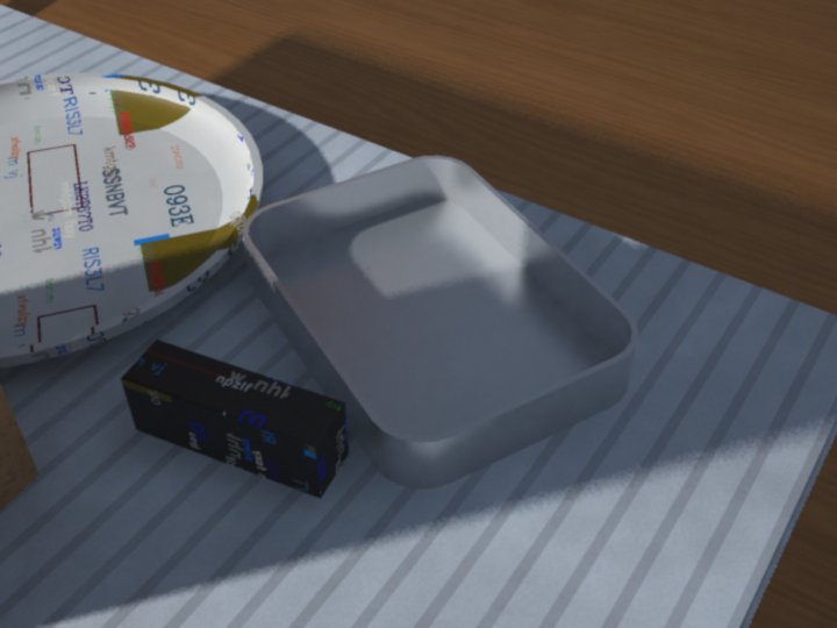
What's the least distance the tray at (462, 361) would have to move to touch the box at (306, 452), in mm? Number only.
5

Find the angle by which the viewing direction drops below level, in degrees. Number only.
43

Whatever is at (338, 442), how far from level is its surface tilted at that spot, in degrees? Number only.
90

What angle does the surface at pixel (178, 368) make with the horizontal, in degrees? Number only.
0

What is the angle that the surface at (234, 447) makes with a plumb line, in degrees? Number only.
0

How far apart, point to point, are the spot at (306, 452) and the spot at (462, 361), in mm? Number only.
79

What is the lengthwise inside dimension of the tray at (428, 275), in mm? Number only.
134

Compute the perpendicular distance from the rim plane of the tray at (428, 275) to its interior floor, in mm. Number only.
21

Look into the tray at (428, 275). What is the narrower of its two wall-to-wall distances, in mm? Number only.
96

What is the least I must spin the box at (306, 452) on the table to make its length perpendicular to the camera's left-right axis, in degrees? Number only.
66

